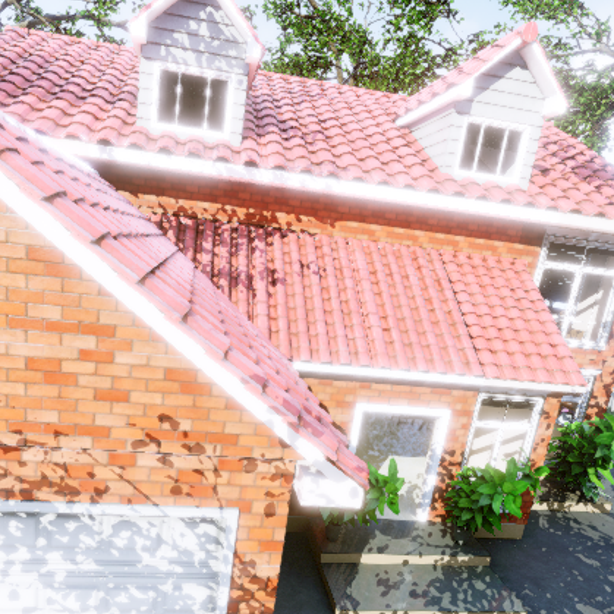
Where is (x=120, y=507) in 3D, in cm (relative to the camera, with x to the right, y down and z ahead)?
(-149, 161, 349)

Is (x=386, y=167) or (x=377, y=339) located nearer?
(x=377, y=339)

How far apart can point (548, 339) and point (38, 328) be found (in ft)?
29.2

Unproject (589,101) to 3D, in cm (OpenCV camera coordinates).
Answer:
(912, -659, 1717)

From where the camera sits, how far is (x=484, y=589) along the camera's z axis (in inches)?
292

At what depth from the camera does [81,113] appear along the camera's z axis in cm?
852

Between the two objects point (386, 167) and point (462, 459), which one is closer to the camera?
point (462, 459)

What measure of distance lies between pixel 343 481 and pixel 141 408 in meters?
1.67

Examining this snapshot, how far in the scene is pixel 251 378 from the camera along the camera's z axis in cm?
339

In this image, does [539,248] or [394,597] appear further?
[539,248]

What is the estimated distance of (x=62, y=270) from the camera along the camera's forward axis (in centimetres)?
318

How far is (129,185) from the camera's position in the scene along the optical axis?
8.72 m

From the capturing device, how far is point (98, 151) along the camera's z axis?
796 cm

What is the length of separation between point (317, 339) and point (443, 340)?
7.70ft

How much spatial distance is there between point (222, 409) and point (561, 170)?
11.4 m

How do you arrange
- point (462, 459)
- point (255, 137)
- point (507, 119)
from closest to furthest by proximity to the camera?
point (462, 459), point (255, 137), point (507, 119)

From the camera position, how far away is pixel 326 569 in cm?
720

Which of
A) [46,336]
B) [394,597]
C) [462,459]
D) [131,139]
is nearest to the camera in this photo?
[46,336]

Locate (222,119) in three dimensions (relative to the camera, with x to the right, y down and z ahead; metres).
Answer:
(-2.72, -5.77, 15.01)

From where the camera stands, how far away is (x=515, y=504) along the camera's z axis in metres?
7.35

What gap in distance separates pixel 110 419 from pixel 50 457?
0.56 metres

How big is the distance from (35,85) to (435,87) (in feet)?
27.1

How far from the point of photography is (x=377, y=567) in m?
7.47
